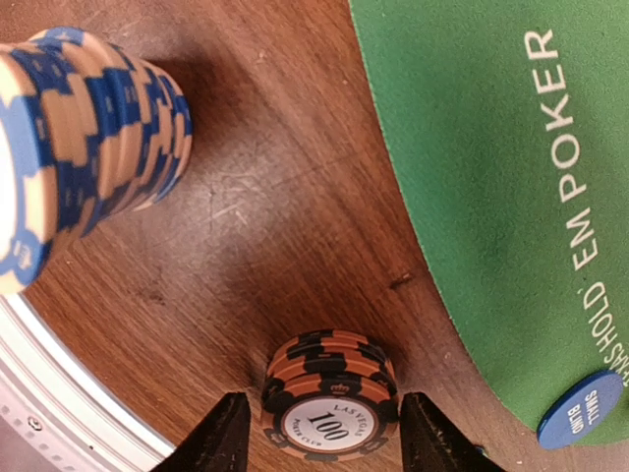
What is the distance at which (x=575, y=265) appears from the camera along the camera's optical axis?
0.269 ft

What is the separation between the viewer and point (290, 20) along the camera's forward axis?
2.58 inches

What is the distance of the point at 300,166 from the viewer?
0.253 ft

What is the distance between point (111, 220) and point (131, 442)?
11.1 centimetres

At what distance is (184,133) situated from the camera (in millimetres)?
70

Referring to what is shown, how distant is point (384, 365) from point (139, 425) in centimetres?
10.9

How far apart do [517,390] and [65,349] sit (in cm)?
17.4

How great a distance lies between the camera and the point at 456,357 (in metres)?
0.095

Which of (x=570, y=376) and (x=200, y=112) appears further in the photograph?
(x=570, y=376)

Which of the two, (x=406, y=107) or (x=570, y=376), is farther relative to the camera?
(x=570, y=376)

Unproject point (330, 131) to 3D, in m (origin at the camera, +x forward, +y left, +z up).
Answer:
(0.074, -0.003, 0.024)

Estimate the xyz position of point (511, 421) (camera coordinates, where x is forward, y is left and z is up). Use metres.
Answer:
(0.108, -0.080, -0.079)

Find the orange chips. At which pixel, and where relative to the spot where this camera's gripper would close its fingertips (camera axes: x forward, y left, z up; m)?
(329,399), offset (-0.014, -0.001, 0.012)

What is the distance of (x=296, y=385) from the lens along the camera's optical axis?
0.079 m

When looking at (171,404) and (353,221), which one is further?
(171,404)

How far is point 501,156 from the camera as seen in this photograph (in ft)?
0.238

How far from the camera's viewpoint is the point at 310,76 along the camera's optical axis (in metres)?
0.070

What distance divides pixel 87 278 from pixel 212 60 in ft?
0.252
